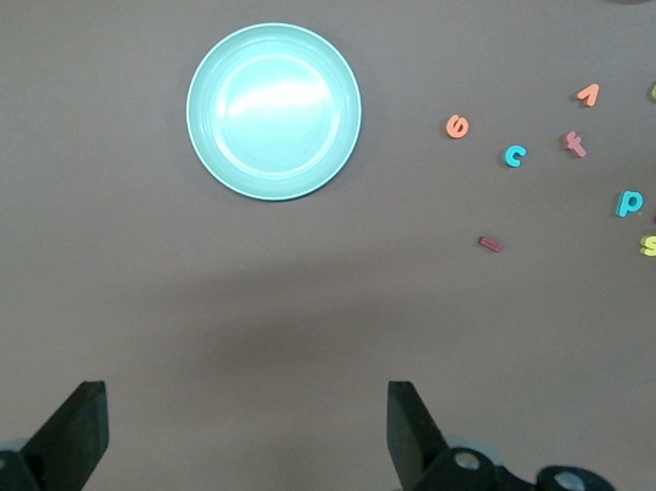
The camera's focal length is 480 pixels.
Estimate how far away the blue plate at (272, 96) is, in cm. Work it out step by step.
Physical size ≈ 19.9 cm
Edge pixels: (274, 23), (274, 200)
Size in pixels = 200 - 23 = 177 px
Depth = focal length × physical size / size in pixels = 480 × 19.9 / 177 = 54.0 cm
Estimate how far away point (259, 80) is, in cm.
54.9
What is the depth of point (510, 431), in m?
0.605
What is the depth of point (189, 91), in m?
0.533
